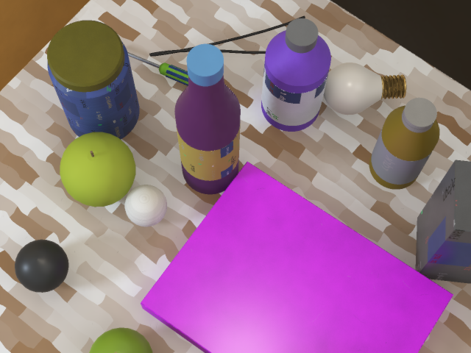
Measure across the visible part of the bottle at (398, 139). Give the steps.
True size ≈ 5.0 cm
Endpoints: (381, 131), (429, 154)
Size in pixels = √((429 - 381)² + (154 - 131)²) = 53 px
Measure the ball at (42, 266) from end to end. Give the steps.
True size ≈ 5.0 cm
Endpoints: (15, 266), (68, 266)
Size in pixels = 68 - 15 = 53 px
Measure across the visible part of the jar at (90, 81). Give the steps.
True size ≈ 7.5 cm
Endpoints: (55, 89), (132, 72)
Size in pixels = √((132 - 55)² + (89 - 72)²) = 79 px
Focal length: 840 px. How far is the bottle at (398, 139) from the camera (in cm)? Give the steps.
Depth = focal length × true size / size in pixels = 840 × 5.0 / 53 = 79.2 cm
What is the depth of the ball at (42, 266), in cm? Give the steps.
Depth = focal length × true size / size in pixels = 840 × 5.0 / 53 = 79.2 cm
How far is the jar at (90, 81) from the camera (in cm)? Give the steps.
Depth = focal length × true size / size in pixels = 840 × 7.5 / 79 = 79.7 cm
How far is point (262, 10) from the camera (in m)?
0.963
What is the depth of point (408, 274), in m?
0.823
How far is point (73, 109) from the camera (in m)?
0.826
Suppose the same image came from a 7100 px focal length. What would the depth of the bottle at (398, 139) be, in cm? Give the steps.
Depth = focal length × true size / size in pixels = 7100 × 5.0 / 53 = 669.8 cm
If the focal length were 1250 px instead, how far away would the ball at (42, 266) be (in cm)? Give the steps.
Depth = focal length × true size / size in pixels = 1250 × 5.0 / 53 = 117.9 cm
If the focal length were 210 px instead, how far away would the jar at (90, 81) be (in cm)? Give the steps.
Depth = focal length × true size / size in pixels = 210 × 7.5 / 79 = 19.9 cm
